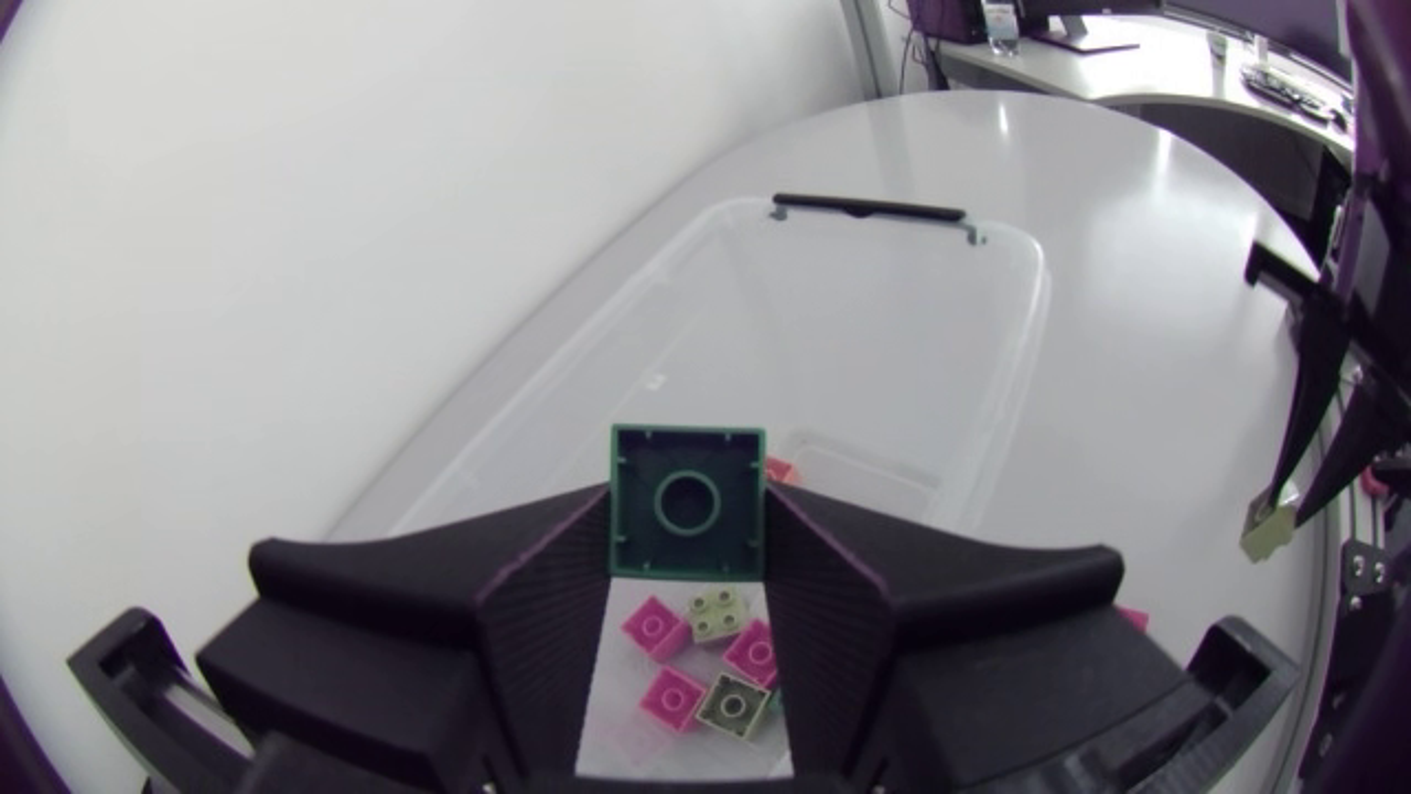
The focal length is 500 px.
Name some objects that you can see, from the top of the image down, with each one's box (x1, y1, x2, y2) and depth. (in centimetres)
- clear plastic container: [983, 0, 1019, 57], 77.7 cm
- clear plastic container: [395, 198, 1049, 532], 27.9 cm
- pink toy brick: [622, 596, 692, 662], 27.3 cm
- pink toy brick: [723, 620, 776, 688], 23.7 cm
- pink toy brick: [639, 666, 706, 732], 23.4 cm

